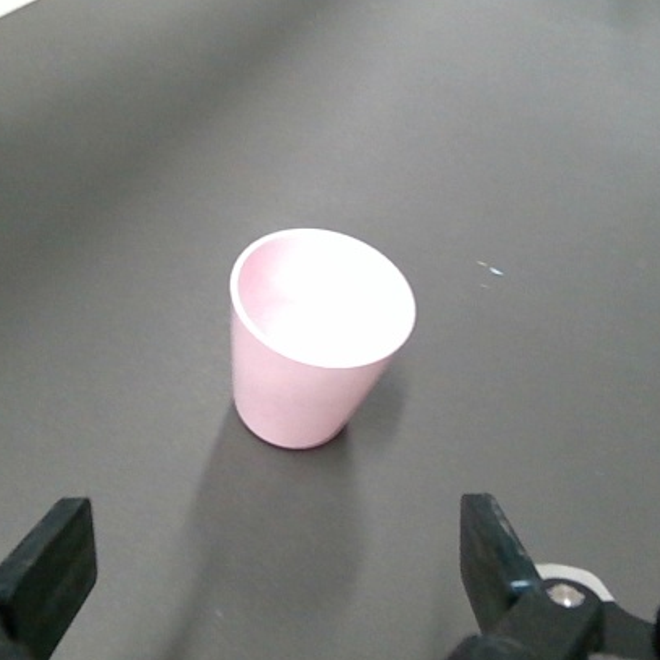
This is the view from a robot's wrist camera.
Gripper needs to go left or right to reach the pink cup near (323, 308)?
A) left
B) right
B
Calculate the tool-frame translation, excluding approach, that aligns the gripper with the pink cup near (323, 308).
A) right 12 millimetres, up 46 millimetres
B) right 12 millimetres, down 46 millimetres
A
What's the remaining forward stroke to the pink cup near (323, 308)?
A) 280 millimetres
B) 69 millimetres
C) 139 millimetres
C
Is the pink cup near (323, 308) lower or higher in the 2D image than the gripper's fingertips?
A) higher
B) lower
A
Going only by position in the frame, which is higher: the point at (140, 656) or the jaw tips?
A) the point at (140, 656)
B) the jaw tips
B
